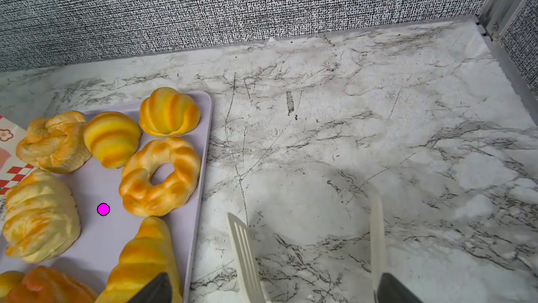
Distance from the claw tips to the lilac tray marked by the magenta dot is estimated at 30.4 cm.
